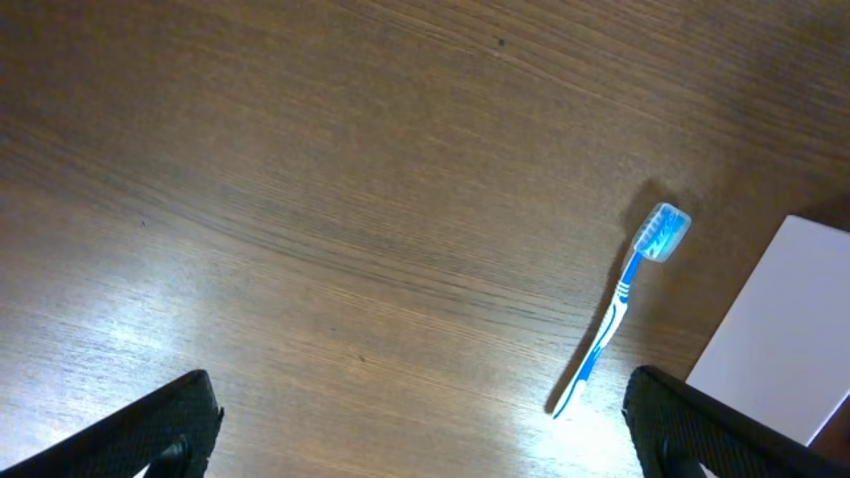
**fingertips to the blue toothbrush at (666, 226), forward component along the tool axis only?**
About 18 cm, forward only.

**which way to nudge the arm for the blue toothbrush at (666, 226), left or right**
Looks like right.

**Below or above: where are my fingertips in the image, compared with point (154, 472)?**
In the image, the fingertips are above point (154, 472).

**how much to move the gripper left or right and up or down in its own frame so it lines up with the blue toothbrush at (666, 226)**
It's 15 cm right and 4 cm down.

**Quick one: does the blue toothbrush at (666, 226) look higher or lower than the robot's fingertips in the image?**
The blue toothbrush at (666, 226) is higher in the image.

